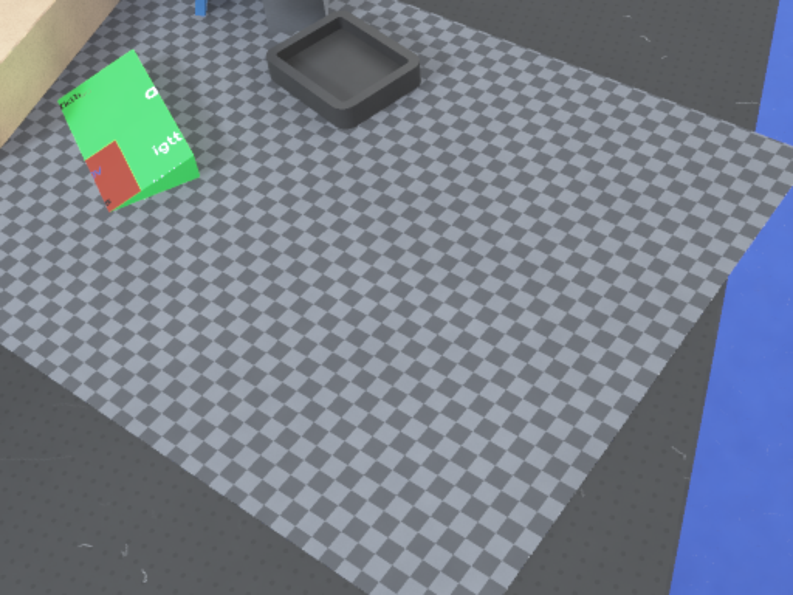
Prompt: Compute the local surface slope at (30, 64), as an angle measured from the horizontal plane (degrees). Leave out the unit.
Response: 90

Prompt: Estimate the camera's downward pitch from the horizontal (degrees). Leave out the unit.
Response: 50

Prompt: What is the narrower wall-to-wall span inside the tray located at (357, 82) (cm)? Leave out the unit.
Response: 5.5

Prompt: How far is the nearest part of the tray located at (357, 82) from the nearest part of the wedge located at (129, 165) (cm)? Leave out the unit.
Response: 7.2

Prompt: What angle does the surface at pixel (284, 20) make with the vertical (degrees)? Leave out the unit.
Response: 0

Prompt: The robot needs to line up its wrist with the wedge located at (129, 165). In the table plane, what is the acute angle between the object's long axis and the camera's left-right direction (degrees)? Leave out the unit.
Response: 63

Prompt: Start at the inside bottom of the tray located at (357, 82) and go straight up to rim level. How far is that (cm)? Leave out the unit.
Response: 0.9

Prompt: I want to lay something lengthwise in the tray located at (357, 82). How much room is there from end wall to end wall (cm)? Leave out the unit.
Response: 7.0

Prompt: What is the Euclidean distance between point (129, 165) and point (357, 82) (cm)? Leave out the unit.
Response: 15.1

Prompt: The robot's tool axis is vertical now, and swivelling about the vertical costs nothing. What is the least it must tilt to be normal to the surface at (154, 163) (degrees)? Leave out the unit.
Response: 17

